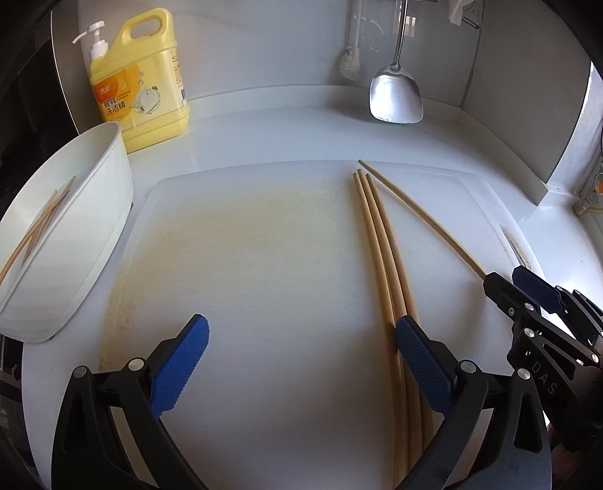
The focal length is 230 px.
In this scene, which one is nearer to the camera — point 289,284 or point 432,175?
point 289,284

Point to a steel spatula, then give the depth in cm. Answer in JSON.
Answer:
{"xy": [396, 94], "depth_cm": 26.8}

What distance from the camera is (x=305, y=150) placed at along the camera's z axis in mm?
243

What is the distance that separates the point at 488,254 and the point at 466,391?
0.511 feet

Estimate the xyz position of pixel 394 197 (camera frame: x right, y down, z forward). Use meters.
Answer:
(0.080, -0.046, 0.184)

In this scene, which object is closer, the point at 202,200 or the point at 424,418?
the point at 424,418

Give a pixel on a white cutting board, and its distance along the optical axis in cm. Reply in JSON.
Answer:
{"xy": [264, 263], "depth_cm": 14.5}

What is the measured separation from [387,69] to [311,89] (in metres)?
0.132

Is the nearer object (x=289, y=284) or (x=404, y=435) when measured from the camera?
(x=404, y=435)

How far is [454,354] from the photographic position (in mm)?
108

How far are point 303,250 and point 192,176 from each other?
141 millimetres

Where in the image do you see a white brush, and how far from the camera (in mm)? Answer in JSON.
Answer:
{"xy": [352, 60], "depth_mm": 272}

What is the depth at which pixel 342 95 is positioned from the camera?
33.0 cm

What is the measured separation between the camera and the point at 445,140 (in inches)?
11.71

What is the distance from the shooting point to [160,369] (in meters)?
0.062

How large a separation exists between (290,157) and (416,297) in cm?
18.5

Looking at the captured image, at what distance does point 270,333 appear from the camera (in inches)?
4.70

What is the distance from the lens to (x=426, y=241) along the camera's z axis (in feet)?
0.515

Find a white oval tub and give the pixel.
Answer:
[75, 233]

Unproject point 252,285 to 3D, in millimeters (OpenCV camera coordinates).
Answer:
(-30, 20, 136)

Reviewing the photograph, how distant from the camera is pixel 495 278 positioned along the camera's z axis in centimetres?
11.8

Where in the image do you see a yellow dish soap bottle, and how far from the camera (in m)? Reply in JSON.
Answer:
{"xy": [143, 82], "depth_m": 0.191}
